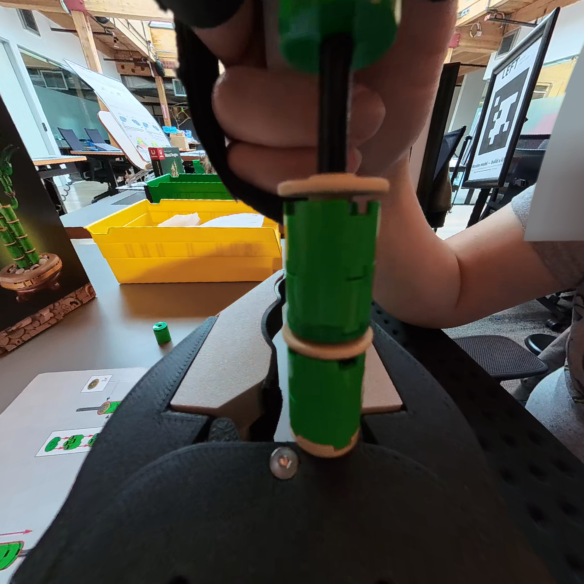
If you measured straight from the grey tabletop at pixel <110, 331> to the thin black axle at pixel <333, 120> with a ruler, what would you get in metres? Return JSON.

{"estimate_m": 0.374}

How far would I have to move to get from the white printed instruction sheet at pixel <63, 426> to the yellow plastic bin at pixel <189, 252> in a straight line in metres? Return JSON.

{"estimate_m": 0.261}

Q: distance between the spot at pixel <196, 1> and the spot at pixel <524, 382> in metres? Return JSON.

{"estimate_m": 1.013}

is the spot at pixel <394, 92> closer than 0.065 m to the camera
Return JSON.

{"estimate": false}

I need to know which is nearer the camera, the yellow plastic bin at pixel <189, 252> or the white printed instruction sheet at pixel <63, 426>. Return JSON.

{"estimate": "white printed instruction sheet"}

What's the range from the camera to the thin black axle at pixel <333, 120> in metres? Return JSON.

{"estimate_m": 0.045}

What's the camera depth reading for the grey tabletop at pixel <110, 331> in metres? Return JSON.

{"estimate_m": 0.318}

